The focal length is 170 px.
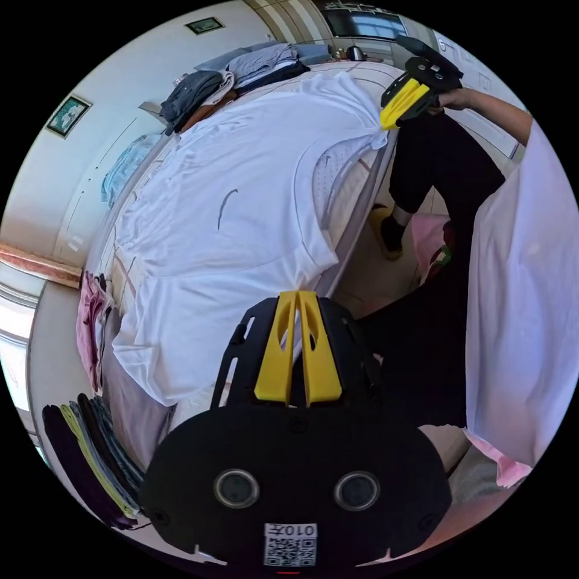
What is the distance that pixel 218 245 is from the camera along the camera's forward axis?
18.5cm

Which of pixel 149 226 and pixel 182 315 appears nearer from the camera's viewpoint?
pixel 182 315

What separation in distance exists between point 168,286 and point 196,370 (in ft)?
0.39

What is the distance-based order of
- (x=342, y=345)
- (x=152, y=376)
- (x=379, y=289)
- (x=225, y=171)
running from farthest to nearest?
(x=379, y=289) > (x=225, y=171) > (x=152, y=376) > (x=342, y=345)

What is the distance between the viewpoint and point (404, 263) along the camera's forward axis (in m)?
0.65

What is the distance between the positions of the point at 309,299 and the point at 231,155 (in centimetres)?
28.1

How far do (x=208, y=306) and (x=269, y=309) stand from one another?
113 millimetres

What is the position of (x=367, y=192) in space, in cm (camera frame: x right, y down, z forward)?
(12.3, -16.6, 22.9)

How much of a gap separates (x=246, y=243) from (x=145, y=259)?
0.24 m

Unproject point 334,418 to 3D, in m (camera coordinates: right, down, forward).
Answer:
(0.015, 0.042, 0.047)

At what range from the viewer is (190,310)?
0.18 m

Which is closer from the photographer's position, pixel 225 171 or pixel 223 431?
pixel 223 431

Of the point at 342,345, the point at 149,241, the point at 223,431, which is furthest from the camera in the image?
the point at 149,241

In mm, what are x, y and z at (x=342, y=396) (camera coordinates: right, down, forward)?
(21, 42, 61)

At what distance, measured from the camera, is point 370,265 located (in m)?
0.69

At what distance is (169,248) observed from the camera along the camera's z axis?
216mm

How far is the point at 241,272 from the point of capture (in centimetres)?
17.9

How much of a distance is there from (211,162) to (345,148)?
236 mm

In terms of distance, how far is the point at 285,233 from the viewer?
0.17 metres

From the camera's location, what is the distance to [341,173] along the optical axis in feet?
0.62

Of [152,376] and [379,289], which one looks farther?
[379,289]

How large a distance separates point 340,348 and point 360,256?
0.72m

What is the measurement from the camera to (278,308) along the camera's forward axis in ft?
0.34
